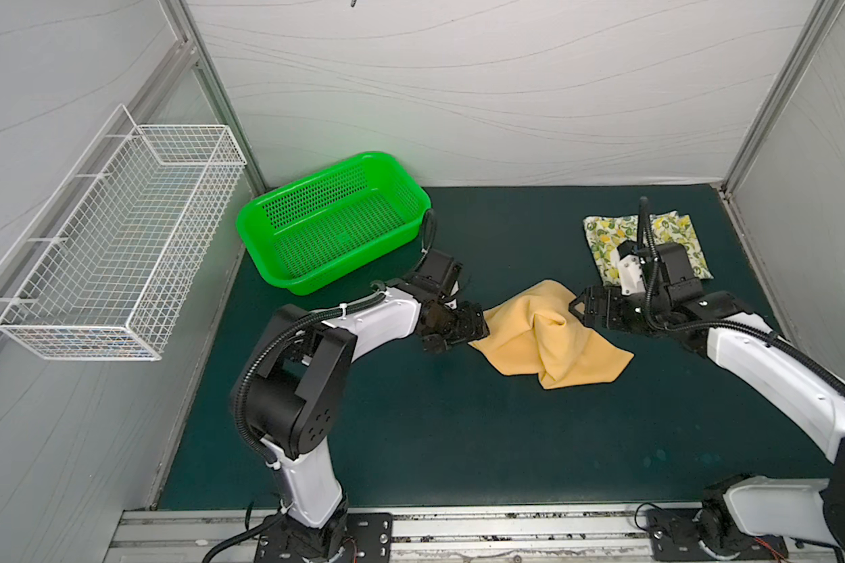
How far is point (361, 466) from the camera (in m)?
0.808
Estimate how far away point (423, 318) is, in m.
0.715
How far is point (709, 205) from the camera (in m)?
1.244
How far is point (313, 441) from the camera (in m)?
0.493
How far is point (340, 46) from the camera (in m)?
0.978
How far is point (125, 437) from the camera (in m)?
0.781
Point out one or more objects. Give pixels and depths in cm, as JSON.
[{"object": "front aluminium base rail", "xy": [475, 545], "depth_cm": 75.5}, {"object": "white wire basket", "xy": [140, 210], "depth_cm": 76.5}]
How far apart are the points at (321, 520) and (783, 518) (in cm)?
55.5
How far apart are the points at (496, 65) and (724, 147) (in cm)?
60.0
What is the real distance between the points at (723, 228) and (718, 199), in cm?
10.3
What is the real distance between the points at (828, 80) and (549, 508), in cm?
92.9
